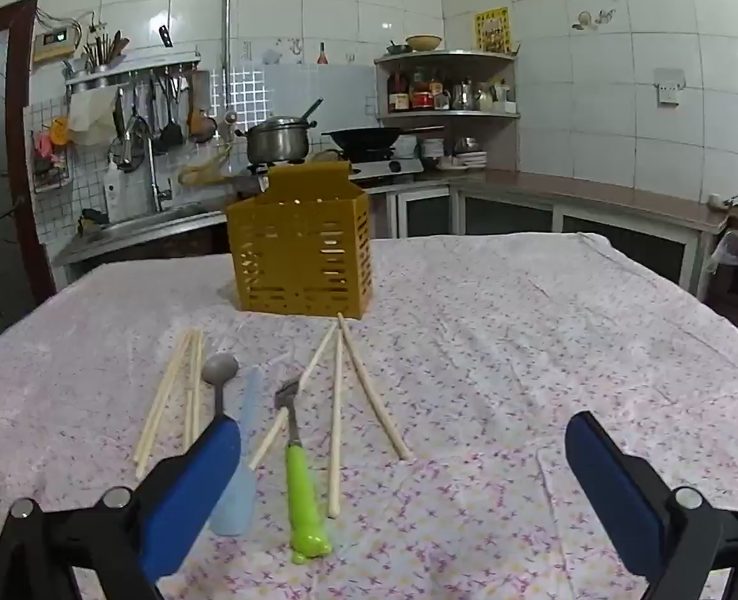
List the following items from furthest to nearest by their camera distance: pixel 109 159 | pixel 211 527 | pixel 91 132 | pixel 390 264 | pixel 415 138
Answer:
pixel 415 138
pixel 109 159
pixel 91 132
pixel 390 264
pixel 211 527

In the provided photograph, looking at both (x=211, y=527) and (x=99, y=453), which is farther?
(x=99, y=453)

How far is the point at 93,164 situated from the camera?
4.225ft

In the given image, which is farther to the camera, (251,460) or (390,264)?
(390,264)

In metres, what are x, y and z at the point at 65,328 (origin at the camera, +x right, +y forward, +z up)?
(-0.438, 0.441, -0.041)

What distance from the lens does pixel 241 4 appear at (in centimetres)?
137.9

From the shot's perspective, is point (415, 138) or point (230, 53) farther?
point (415, 138)

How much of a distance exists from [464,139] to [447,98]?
0.272 meters

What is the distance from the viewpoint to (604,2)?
1167mm

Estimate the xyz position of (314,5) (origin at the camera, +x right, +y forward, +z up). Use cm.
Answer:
(-30.7, 156.7, 147.4)

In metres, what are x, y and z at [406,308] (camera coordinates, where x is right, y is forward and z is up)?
(0.042, 0.448, -0.010)

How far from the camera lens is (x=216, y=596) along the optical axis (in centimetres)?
14.5

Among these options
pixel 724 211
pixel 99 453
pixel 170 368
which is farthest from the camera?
pixel 724 211

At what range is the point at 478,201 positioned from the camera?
1.549 meters

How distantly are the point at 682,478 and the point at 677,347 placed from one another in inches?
7.30

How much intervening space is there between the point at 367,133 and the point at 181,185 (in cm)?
81.5

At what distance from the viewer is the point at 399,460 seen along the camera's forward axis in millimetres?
239

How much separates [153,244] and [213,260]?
1.948 feet

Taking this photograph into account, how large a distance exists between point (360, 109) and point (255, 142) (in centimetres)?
78.5

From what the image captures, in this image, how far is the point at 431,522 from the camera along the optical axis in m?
0.190

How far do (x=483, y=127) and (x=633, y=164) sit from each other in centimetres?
89.7

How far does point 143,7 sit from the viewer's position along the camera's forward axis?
1.142 meters

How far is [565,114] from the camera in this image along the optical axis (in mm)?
1582
